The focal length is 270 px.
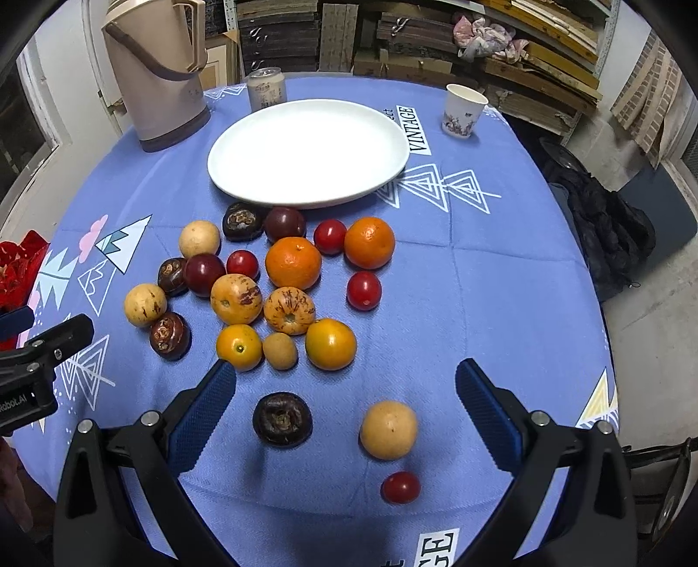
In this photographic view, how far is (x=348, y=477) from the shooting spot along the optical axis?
16.8 centimetres

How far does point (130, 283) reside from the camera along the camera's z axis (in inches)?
9.32

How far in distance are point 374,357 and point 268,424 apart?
0.099 metres

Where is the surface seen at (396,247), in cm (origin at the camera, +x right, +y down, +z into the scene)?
(5.2, -4.0, 26.6)

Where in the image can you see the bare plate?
(306, 192)

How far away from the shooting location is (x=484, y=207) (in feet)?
0.990

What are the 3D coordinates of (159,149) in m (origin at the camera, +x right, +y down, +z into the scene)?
(-0.347, -0.258, 0.365)

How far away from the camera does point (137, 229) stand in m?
0.273

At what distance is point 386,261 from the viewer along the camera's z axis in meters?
0.244

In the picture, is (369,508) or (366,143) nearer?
(369,508)

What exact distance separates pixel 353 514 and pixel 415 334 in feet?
0.534

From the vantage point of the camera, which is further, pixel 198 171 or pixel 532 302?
pixel 198 171

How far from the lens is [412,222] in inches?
11.13

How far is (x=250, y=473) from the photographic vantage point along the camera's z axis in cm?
16.4

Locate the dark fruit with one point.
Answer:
[282,420]

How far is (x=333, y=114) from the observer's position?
0.364m

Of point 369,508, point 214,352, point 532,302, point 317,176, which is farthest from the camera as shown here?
point 317,176

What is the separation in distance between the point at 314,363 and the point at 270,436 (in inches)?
2.55

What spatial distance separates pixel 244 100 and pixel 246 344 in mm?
518
